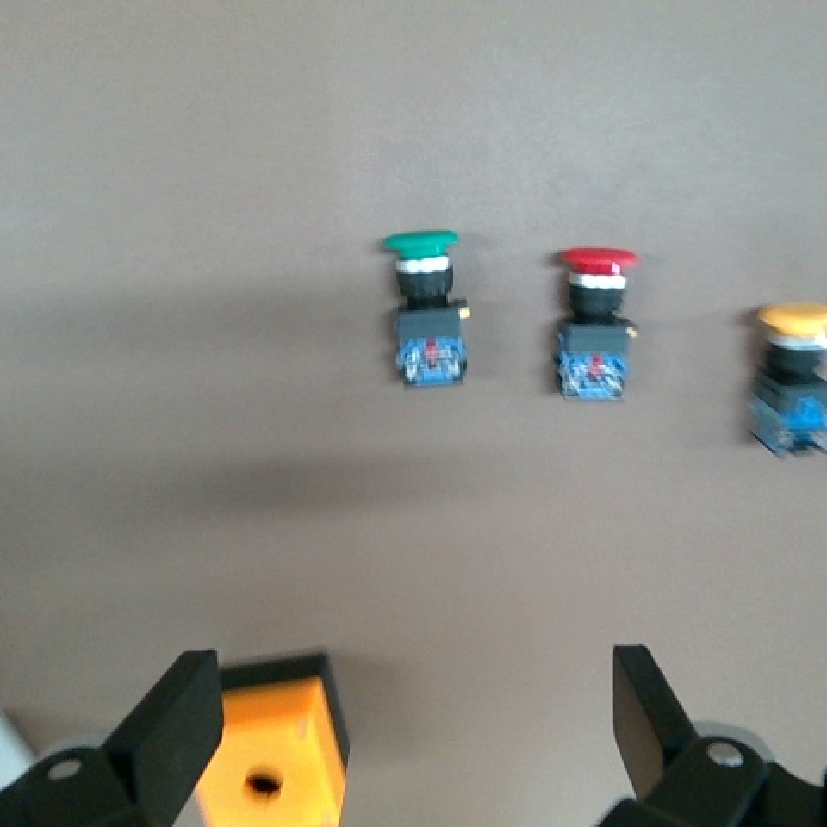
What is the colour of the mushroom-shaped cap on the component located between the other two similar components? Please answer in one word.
Red
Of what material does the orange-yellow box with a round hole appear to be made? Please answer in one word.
Plastic
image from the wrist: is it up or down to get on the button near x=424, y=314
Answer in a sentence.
For pointing at the button near x=424, y=314, the required shift in the wrist image is up.
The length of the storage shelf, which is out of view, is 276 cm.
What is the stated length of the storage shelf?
276 cm
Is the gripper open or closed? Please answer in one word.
Open
